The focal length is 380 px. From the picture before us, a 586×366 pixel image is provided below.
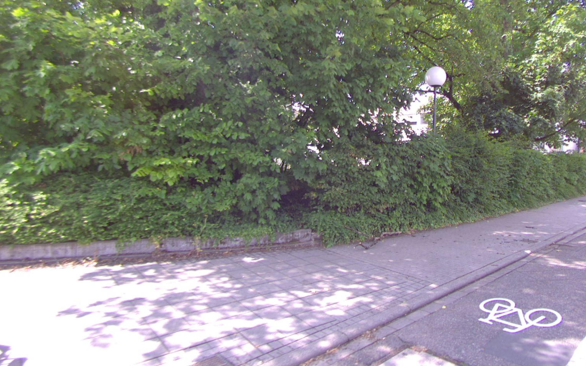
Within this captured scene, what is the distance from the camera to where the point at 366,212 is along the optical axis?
7350mm

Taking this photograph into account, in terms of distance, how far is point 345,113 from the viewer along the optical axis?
6.56 m

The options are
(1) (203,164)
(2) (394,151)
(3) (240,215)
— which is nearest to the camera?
(1) (203,164)

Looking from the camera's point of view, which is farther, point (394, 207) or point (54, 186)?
point (394, 207)

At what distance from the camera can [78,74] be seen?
572cm

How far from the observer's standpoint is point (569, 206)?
12752 millimetres

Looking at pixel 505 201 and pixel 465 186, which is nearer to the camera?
pixel 465 186

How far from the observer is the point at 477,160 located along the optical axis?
31.7 ft

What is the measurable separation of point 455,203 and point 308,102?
4.73 metres

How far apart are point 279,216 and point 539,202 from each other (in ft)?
34.1

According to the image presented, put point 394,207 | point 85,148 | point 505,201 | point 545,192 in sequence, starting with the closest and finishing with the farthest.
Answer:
point 85,148, point 394,207, point 505,201, point 545,192

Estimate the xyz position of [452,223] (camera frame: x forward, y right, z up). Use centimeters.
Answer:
(893, 379, -93)

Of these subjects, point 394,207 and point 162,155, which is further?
point 394,207

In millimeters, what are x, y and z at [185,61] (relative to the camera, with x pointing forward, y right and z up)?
(5270, -1464, 1604)

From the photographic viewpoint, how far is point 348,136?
23.2 ft

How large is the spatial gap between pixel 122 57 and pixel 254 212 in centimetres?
310

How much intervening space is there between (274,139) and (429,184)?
13.9ft

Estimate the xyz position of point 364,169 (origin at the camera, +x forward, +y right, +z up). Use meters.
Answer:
(7.34, 1.39, 0.26)

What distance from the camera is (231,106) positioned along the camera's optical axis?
19.2 ft

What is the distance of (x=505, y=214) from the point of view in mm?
10745

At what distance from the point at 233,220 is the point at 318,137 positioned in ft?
6.54

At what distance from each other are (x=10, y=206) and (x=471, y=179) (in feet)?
31.1

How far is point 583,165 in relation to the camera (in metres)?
17.5
